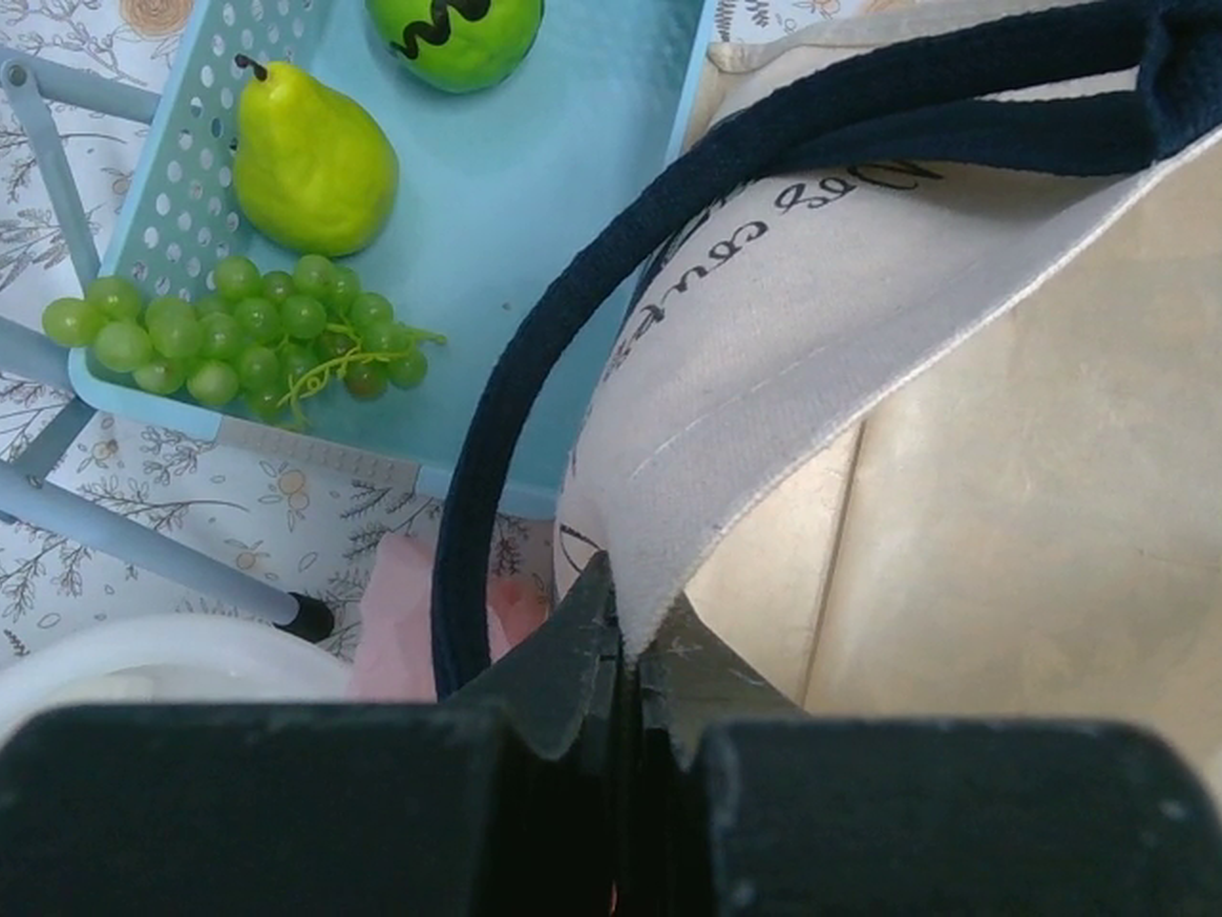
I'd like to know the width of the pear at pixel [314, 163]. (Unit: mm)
67 mm.
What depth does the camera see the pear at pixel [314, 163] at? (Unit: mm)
343 mm.
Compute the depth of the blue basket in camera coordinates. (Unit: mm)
415 mm.
